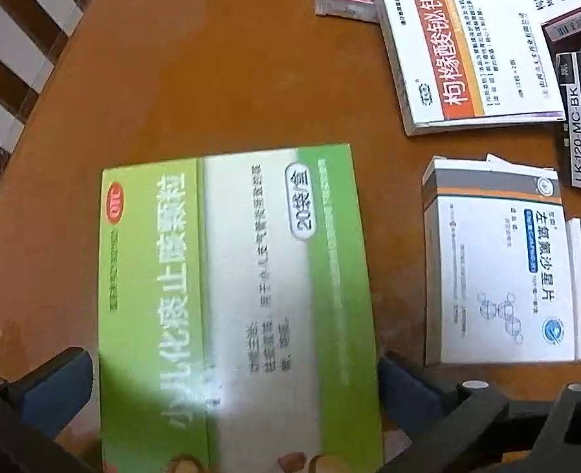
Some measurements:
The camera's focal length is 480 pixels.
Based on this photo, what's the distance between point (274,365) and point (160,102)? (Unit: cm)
around 15.2 centimetres

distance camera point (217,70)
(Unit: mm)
around 233 millimetres

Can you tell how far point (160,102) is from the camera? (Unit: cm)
around 22.9 centimetres

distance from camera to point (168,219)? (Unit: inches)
around 6.0 inches

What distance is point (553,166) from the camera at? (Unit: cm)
around 21.1 centimetres

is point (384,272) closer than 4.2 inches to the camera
no

